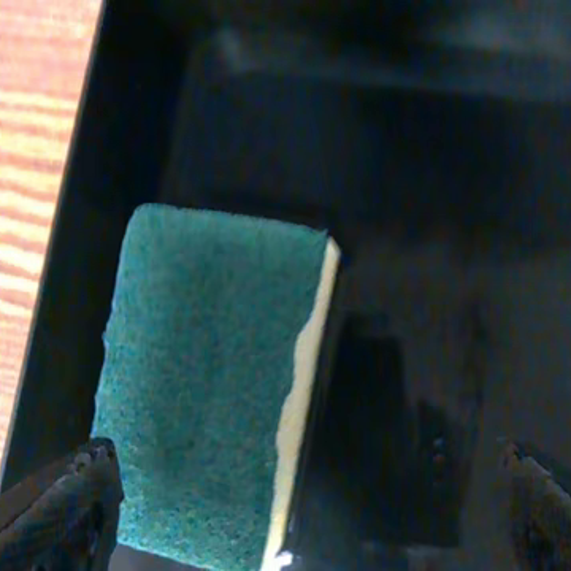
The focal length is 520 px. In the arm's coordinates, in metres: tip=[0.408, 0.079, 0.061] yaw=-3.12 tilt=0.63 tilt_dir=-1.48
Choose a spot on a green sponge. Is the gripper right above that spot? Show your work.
Green sponge: pixel (214, 381)
Spot straight below the gripper: (317, 432)
Offset right in the image: about -0.023 m
Offset up in the image: about 0.015 m
Image right, in the arm's axes = (cos(yaw), sin(yaw)) = (cos(-3.12), sin(-3.12)) = (-1.000, -0.022)
Image up, in the arm's axes = (-sin(yaw), cos(yaw)) = (0.022, -1.000)
Move = offset right * image right + offset up * image up = -0.023 * (-1.000, -0.022) + 0.015 * (0.022, -1.000) = (0.023, -0.014) m
Target = tip + move = (0.408, 0.079) + (0.023, -0.014) = (0.431, 0.065) m
Length of the move = sqrt(0.023^2 + (-0.014)^2) = 0.027 m
Lined up (within 0.02 m)? 0.027 >= 0.02, so no
